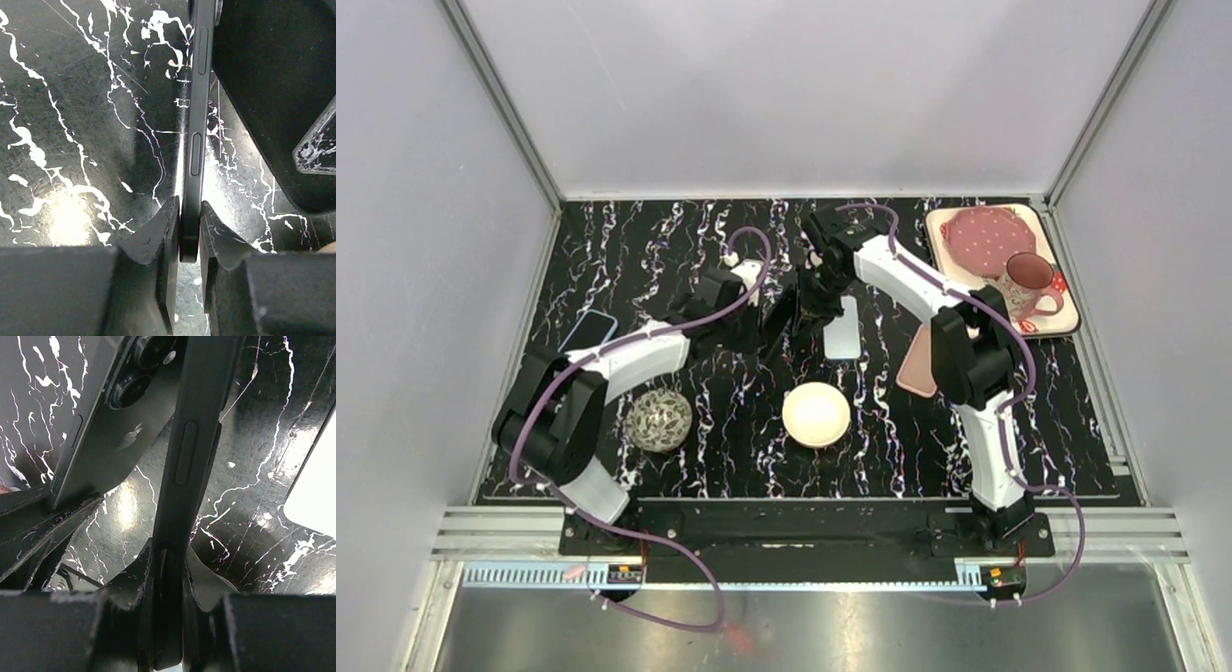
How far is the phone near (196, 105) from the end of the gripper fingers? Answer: 5.8 centimetres
